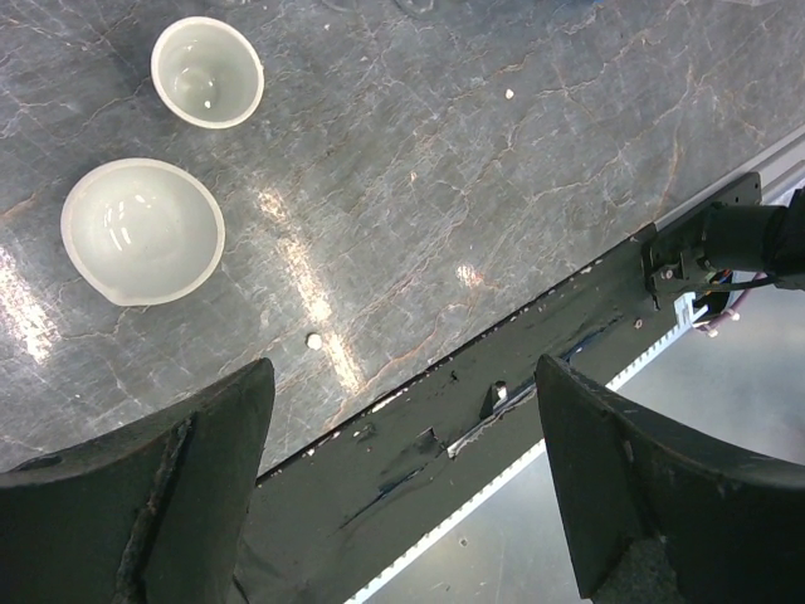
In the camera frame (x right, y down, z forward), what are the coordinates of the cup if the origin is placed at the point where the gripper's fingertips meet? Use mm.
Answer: -97, -133, 90
